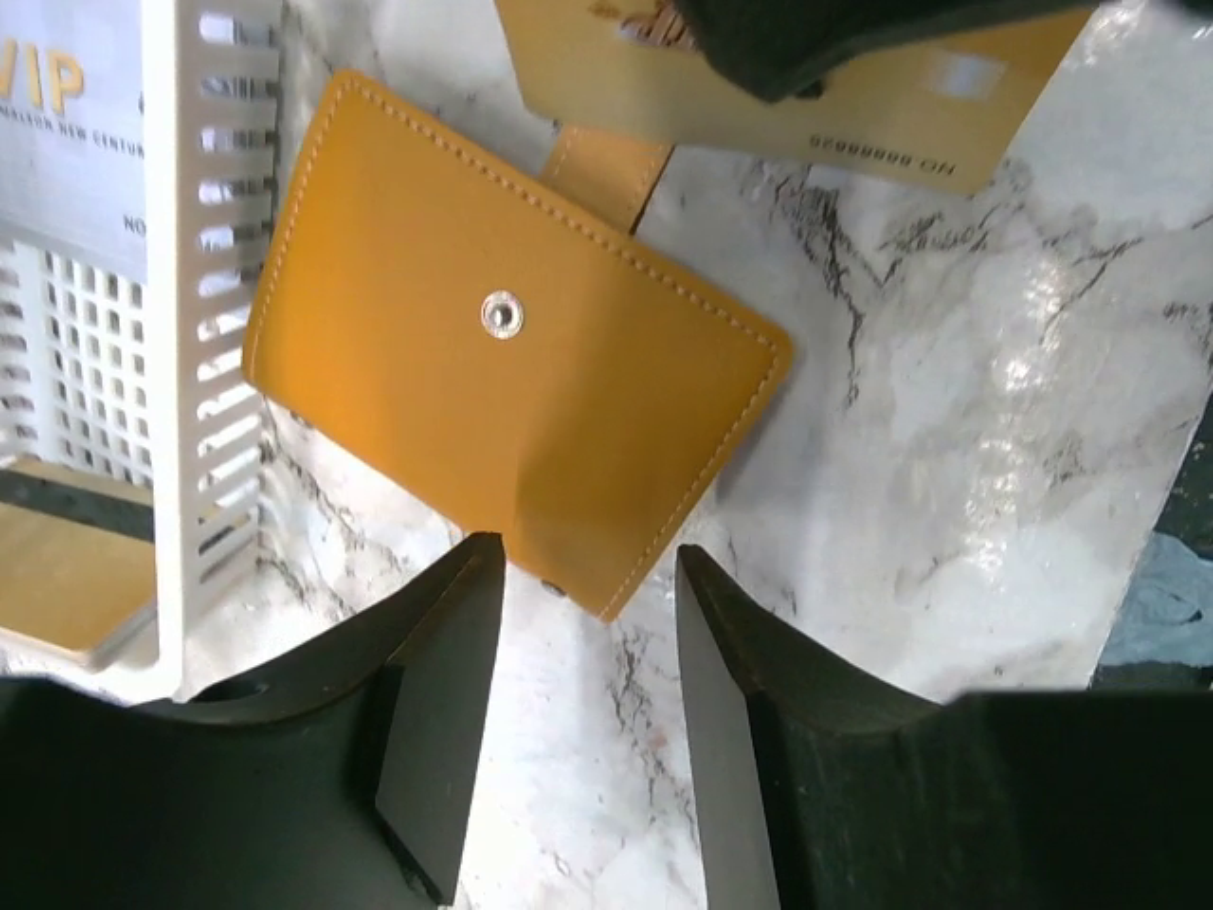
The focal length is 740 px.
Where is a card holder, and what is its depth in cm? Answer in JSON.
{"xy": [482, 340], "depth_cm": 15.2}
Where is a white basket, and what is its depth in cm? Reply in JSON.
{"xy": [120, 370], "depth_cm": 20.5}
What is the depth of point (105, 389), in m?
0.209
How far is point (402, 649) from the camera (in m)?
0.086
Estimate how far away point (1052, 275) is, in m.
0.131
